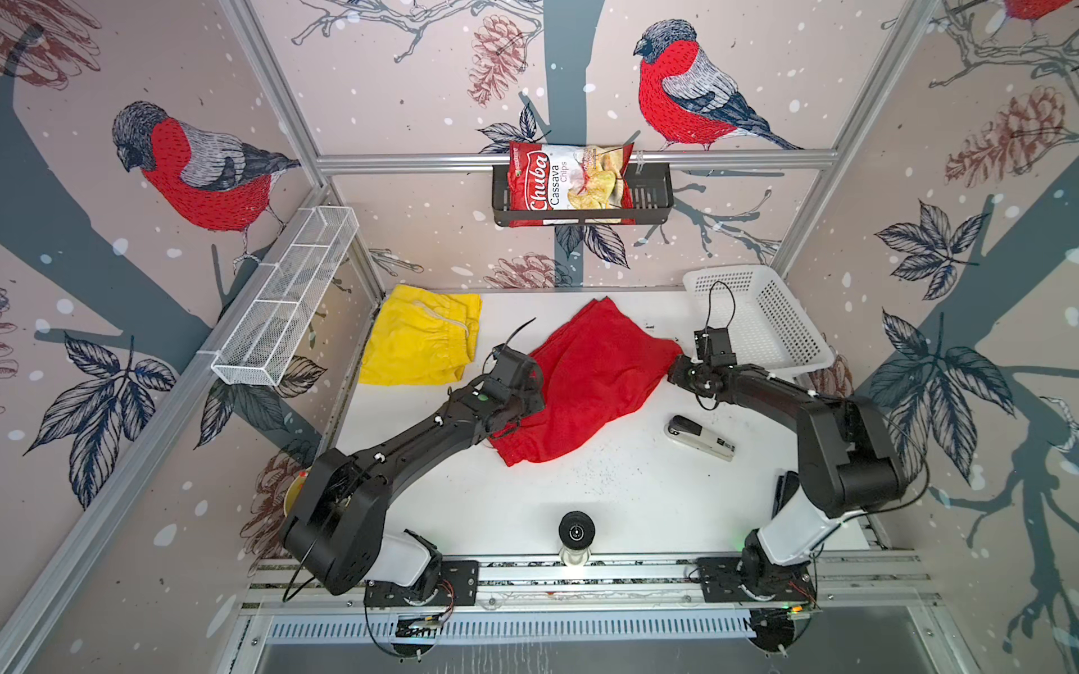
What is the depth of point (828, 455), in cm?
48.1
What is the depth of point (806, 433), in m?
0.502
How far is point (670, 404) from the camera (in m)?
0.986
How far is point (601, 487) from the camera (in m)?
0.859
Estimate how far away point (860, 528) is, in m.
0.811
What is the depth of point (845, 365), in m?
0.955
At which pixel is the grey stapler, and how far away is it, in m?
(679, 428), 0.897 m
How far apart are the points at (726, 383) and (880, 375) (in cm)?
41.4
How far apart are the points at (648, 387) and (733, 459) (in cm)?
23.5
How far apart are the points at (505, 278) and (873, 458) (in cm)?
99.5
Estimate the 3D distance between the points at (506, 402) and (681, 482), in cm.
45.3
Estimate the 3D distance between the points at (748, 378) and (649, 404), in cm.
34.5
